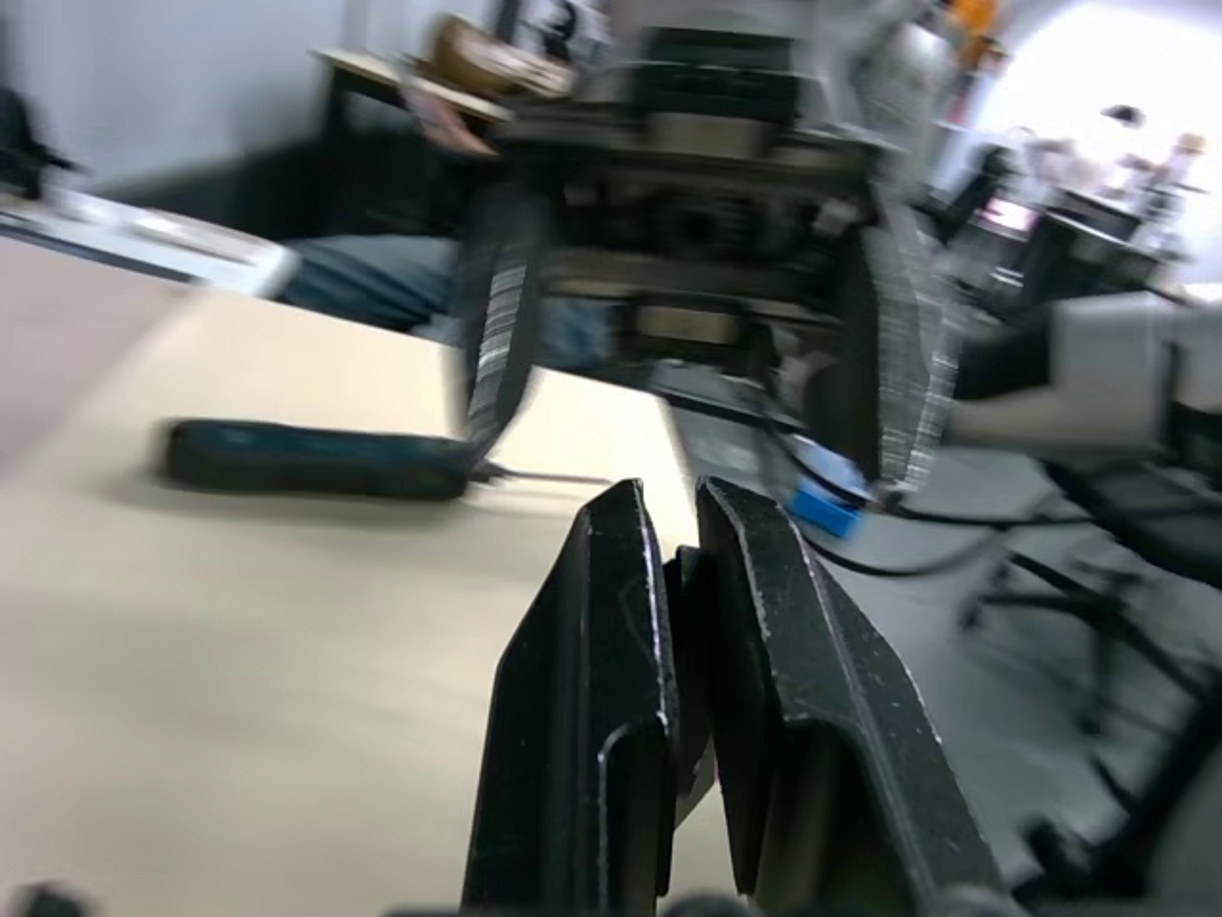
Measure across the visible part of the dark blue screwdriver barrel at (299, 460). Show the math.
Real size ≈ 15.8 cm
Endpoints: (165, 451), (470, 473)
Size in pixels = sqrt((470 - 165)^2 + (473 - 451)^2) = 306 px
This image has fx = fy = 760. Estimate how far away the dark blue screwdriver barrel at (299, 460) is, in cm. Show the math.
Distance from the camera = focal length * real size / size in pixels = 760 * 15.8 / 306 = 39.2 cm
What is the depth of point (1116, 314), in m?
0.30
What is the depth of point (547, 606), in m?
0.07
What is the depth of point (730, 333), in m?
0.18
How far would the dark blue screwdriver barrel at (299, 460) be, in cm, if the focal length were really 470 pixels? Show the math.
Distance from the camera = focal length * real size / size in pixels = 470 * 15.8 / 306 = 24.3 cm
